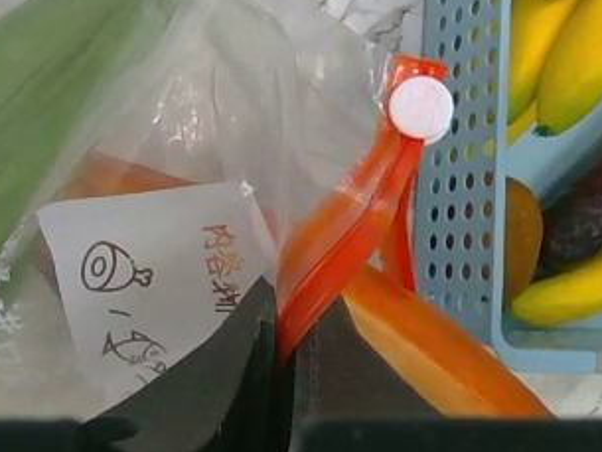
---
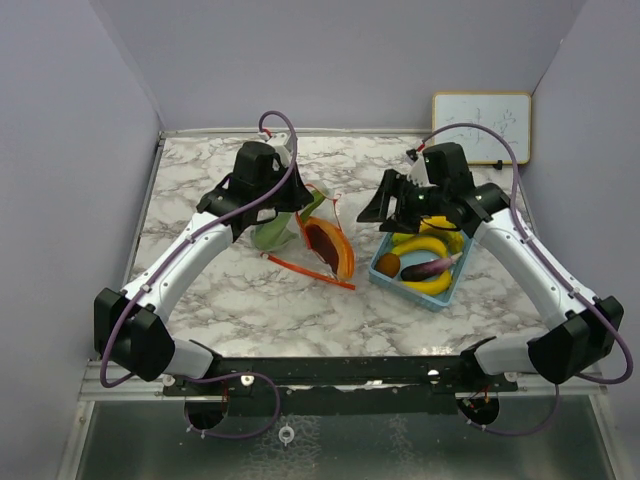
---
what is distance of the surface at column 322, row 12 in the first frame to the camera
15.8 inches
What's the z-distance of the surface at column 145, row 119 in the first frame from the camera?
13.5 inches
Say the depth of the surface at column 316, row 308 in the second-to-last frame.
4.5 inches
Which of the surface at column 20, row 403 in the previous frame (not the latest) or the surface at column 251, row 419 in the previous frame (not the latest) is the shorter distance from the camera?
the surface at column 251, row 419 in the previous frame (not the latest)
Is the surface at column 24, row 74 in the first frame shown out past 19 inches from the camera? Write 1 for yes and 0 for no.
0
